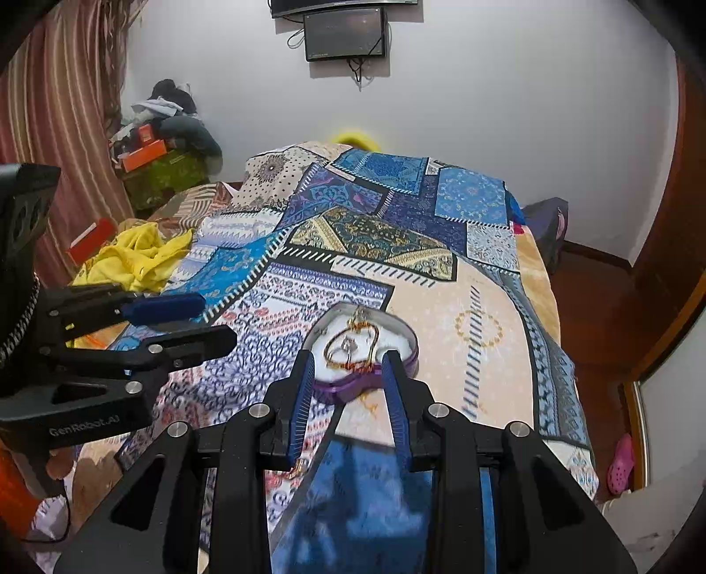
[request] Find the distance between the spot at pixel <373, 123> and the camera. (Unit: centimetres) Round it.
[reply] 121 cm
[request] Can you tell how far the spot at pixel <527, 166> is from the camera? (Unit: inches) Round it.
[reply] 43 in
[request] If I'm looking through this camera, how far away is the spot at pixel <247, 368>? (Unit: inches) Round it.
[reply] 10 in
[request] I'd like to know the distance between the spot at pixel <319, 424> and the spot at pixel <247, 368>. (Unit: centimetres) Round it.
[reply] 10 cm
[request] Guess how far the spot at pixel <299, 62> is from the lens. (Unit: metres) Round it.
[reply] 1.03 m
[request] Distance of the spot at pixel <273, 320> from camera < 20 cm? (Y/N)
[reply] N
